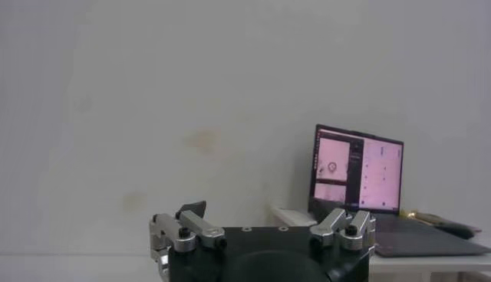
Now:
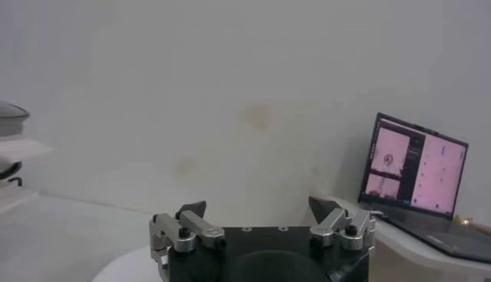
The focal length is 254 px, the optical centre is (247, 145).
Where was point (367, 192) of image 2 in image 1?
[315, 201]
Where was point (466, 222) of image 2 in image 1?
[412, 215]
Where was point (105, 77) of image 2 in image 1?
[34, 121]
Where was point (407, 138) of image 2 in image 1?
[347, 144]
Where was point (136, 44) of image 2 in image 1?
[66, 84]
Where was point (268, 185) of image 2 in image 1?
[222, 207]
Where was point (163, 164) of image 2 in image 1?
[109, 201]
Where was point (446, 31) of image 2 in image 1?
[369, 41]
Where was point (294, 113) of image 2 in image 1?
[238, 133]
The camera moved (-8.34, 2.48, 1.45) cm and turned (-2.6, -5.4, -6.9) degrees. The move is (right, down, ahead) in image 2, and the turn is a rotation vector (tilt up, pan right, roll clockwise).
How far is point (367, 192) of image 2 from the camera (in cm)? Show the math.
In image 1: (315, 201)
Lens distortion: small
Corrected for the turn = (315, 201) rotated by (2.6, 5.4, 6.9) degrees = (334, 200)
Shift in x = 334 − 367 = -33 px
Pixels from centre = 334 − 247 = 87 px
Depth = (focal length × move right − pixels from centre × move ahead) / shift = (254 × (-8.34) − 87 × 1.45) / (-33) = (-2118.36 − 126.15) / (-33) = -2244.51 / (-33) = 68.0 cm
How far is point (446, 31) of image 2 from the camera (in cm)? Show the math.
In image 1: (369, 41)
Lens distortion: small
Corrected for the turn = (369, 41) rotated by (2.6, 5.4, 6.9) degrees = (416, 39)
Shift in x = 416 − 446 = -30 px
Pixels from centre = 416 − 247 = 169 px
Depth = (focal length × move right − pixels from centre × move ahead) / shift = (254 × (-8.34) − 169 × 1.45) / (-30) = (-2118.36 − 245.05) / (-30) = -2363.41 / (-30) = 78.8 cm
